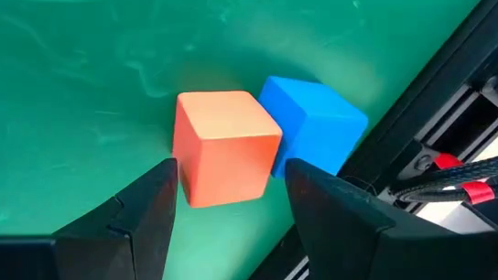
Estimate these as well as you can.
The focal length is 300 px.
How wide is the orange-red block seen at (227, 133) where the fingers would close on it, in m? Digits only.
0.038

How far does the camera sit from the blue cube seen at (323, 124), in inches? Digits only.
3.9

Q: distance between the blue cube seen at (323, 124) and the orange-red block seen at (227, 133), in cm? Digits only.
3.4

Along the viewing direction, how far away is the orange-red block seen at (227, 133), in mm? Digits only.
91

